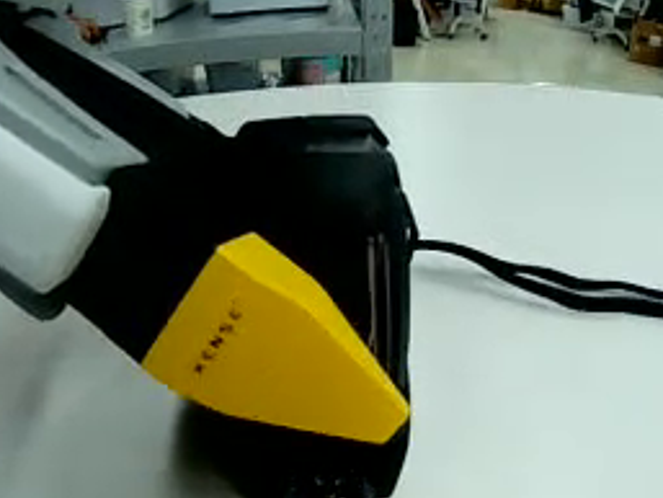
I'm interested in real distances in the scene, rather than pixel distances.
From the point at 365,138 to the point at 478,344 it is four inches.
The camera sees the point at 633,65 at a depth of one hundred forty-seven inches.
Looking through the camera, the point at 19,429 is about six inches away.
The camera depth at the point at 377,362 is five inches.
Taking depth into account, the point at 566,117 and the point at 633,65 are one hundred sixty-seven inches apart.
Looking at the point at 478,344 and the point at 334,19, what sits nearer the lens is the point at 478,344.
The distance between the lens and the point at 365,138 is five inches.
